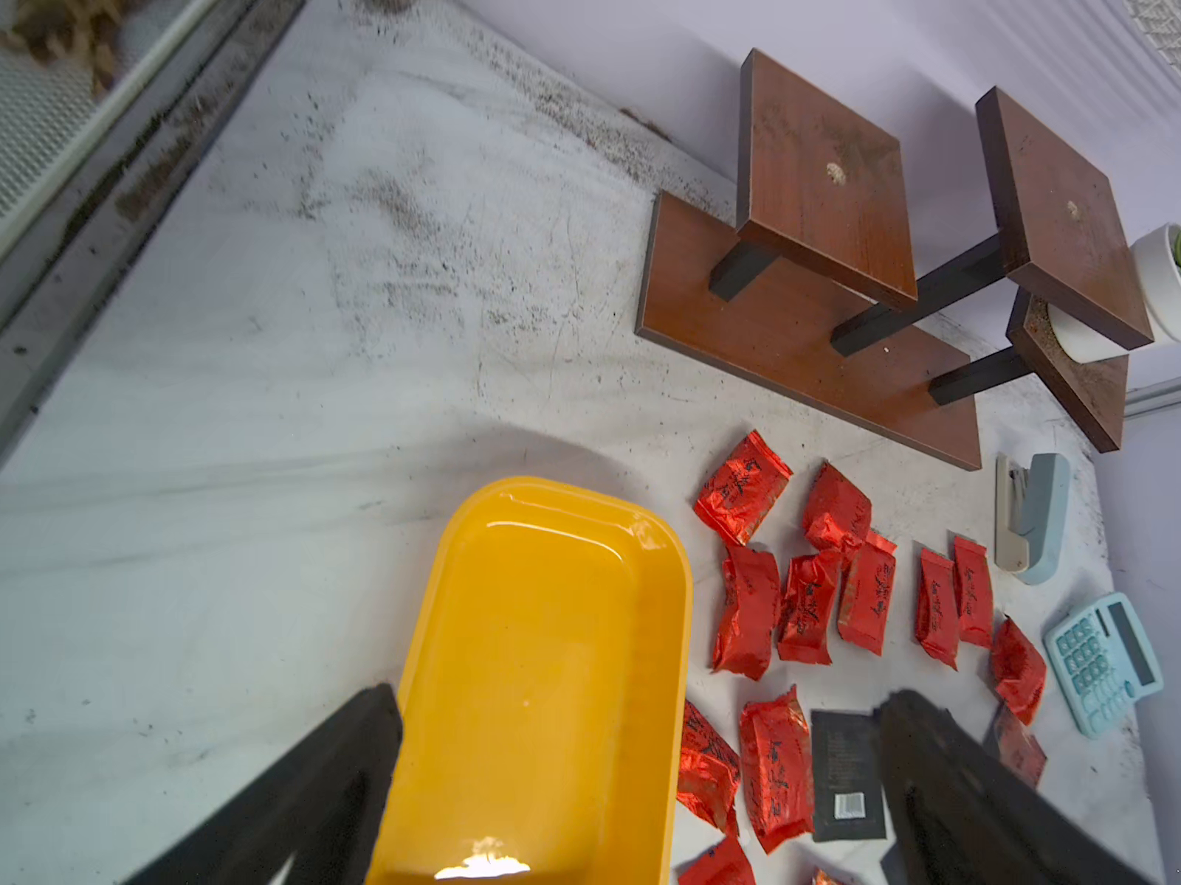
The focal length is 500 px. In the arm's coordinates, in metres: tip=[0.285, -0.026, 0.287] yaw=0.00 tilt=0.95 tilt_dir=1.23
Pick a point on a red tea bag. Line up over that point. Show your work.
Red tea bag: pixel (751, 569)
Where the gripper would land: (466, 680)
Error right in the image ≈ 0.213 m
Error up in the image ≈ 0.075 m
Image right, in the arm's axes = (cos(yaw), sin(yaw)) = (cos(0.00), sin(0.00)) = (1.000, 0.000)
Image up, in the arm's axes = (-sin(yaw), cos(yaw)) = (0.000, 1.000)
Move = error right × image right + error up × image up = 0.213 × (1.000, 0.000) + 0.075 × (0.000, 1.000) = (0.213, 0.075) m
Goal = tip + move = (0.285, -0.026) + (0.213, 0.075) = (0.498, 0.049) m
Length of the move = √(0.213² + 0.075²) = 0.226 m
Lined up to begin with (within 0.02 m)? 0.226 ≥ 0.02, so no
